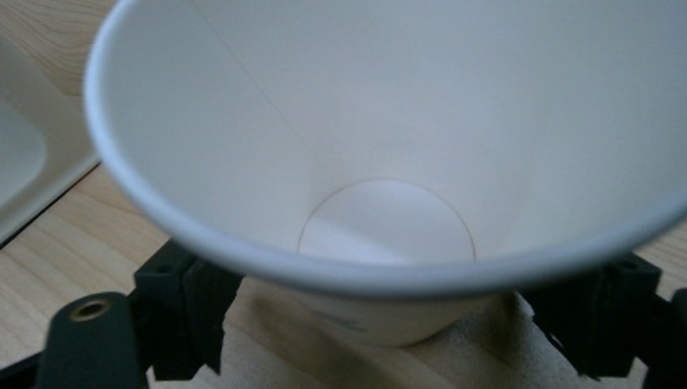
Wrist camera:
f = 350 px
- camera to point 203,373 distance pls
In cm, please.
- 9.7 centimetres
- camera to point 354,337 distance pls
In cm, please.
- 9.8 centimetres
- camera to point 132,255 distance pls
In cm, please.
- 11.8 centimetres
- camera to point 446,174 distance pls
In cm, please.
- 8.9 centimetres
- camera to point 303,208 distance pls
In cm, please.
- 9.8 centimetres
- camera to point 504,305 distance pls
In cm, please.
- 9.9 centimetres
